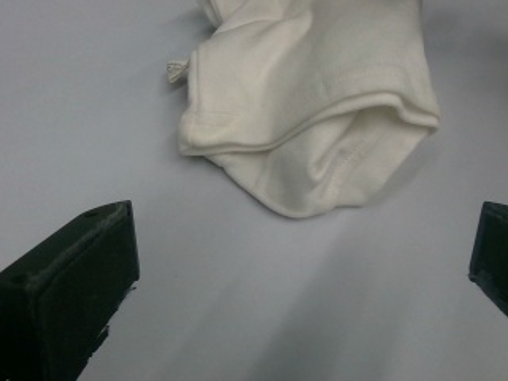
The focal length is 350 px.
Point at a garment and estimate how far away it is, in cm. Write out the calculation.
Position in the image: (310, 102)
Opposite edges: (186, 108), (438, 108)
Apparent span = 438 - 186 = 252 px
Real span ≈ 12.1 cm
Depth = focal length × real span / apparent span = 350 × 12.1 / 252 = 16.8 cm
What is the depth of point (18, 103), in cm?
17.9
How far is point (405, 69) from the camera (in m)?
0.16
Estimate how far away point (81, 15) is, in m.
0.23
